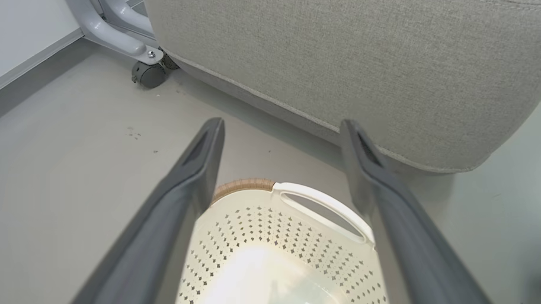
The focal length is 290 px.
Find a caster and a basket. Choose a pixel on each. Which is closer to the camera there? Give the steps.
Caster: at (148, 74), depth ≈ 57.7 cm
Basket: at (282, 273), depth ≈ 38.7 cm
Compare the depths: 38.7 < 57.7
Closer to the camera: basket
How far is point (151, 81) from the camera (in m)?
0.59
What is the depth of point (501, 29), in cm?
25.1
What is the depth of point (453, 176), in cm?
49.1
